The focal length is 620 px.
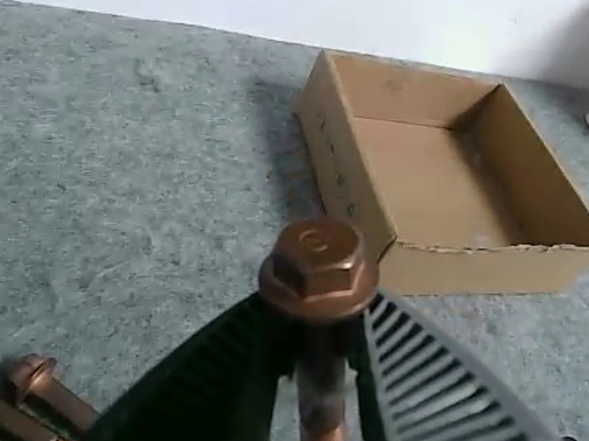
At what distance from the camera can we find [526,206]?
1.450 feet

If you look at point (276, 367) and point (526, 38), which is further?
point (526, 38)

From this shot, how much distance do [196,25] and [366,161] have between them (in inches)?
8.09

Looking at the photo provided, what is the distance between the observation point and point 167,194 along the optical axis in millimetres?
350

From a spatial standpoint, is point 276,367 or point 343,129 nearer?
point 276,367

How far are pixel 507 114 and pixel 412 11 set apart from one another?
0.123 meters

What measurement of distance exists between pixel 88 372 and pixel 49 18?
0.260m

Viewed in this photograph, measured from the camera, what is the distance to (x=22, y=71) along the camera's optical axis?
37.6cm

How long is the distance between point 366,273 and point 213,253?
0.716ft

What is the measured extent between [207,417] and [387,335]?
34 mm

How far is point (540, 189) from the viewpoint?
43.3cm

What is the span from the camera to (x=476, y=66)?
582 mm

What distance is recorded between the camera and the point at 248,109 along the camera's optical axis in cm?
42.4

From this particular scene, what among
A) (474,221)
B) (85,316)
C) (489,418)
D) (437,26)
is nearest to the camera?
(489,418)

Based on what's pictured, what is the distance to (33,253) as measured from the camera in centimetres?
29.7

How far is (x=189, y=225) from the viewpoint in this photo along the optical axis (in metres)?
0.340

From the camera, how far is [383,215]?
1.054 ft

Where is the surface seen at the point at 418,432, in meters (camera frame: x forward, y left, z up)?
(0.091, -0.018, -0.031)

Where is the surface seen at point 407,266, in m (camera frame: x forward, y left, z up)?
(0.335, -0.062, -0.025)

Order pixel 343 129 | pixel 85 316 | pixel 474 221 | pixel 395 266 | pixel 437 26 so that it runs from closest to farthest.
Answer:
pixel 85 316, pixel 395 266, pixel 343 129, pixel 474 221, pixel 437 26

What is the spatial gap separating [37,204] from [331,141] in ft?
0.565

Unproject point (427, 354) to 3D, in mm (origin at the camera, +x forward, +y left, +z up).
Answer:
(107, -23, -23)

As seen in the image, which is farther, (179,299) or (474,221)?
(474,221)
